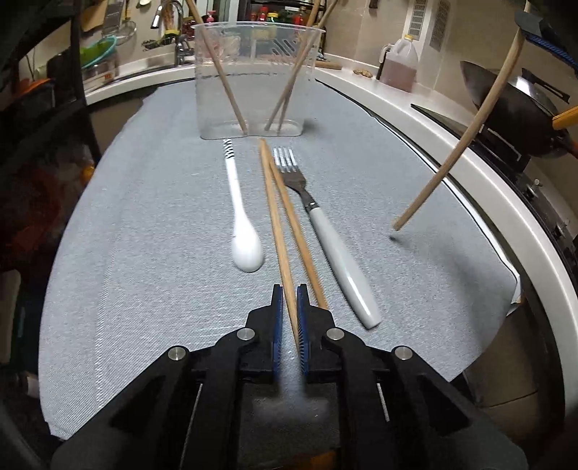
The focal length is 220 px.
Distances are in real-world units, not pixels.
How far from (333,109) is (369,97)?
9.5 centimetres

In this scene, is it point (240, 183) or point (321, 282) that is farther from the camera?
point (240, 183)

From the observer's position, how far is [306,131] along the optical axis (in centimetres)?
29.9

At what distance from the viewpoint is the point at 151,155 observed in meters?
0.224

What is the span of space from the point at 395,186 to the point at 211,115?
240 mm

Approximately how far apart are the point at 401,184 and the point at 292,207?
14.7cm

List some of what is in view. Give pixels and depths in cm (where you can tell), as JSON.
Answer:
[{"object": "clear cup", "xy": [253, 83]}, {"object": "chopstick", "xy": [278, 231], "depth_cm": 16.5}, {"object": "grey mat", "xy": [145, 253], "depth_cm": 13.8}, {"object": "white spoon", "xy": [242, 217], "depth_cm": 15.6}, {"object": "fork", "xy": [325, 231], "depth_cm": 16.0}]

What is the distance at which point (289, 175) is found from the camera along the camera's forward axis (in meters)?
0.214

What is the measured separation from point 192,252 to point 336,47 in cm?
113.4

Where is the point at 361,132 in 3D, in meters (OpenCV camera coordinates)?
(0.118, -0.168, 0.325)

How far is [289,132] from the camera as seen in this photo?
0.280 metres

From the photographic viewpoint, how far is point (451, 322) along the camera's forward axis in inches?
5.03

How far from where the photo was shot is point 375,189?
0.221 meters

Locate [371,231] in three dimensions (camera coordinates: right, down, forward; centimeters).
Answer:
(7.0, -0.3, 17.9)

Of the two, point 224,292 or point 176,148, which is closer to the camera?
point 224,292

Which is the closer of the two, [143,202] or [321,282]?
[321,282]

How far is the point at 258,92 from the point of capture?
232 millimetres

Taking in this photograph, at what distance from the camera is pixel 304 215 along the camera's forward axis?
18.2cm
